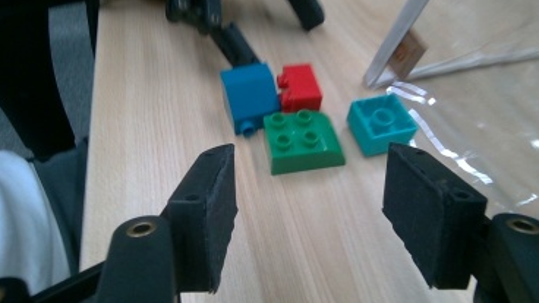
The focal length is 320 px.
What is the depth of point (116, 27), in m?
0.278
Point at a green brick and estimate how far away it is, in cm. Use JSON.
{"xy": [302, 141], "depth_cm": 18.5}
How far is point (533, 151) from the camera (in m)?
0.218
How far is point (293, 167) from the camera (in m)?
0.192
